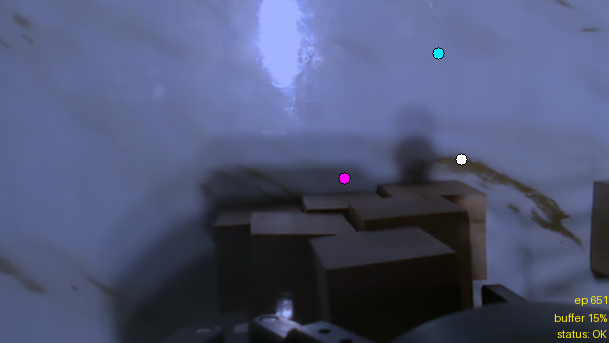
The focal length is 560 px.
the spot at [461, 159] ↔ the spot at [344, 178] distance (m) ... 0.075
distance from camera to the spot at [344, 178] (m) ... 0.347
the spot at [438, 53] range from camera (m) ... 0.343
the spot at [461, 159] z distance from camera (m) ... 0.352
